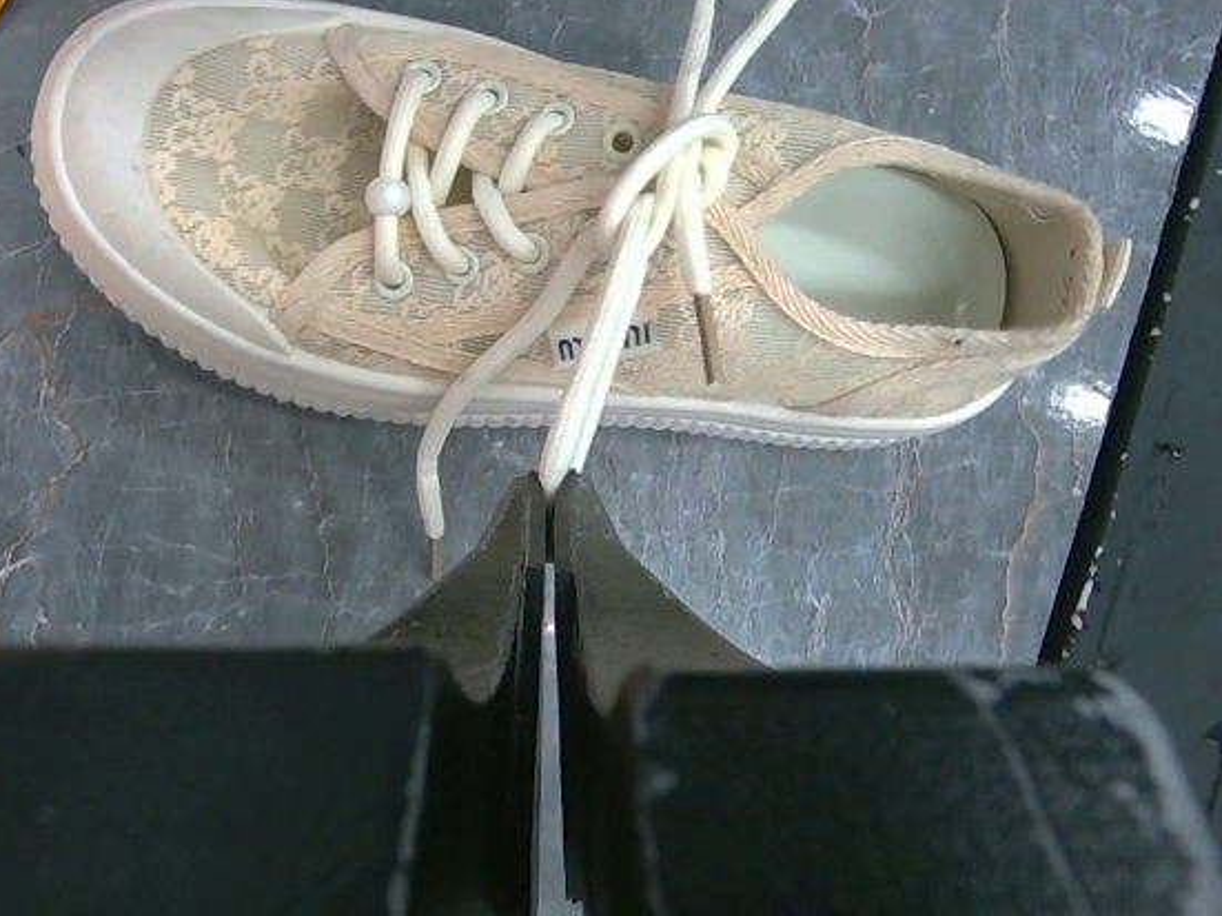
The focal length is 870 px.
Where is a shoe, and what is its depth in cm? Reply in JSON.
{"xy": [808, 251], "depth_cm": 21.9}
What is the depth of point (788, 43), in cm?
26.1
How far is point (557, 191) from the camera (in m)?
0.18
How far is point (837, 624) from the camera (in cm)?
26.1
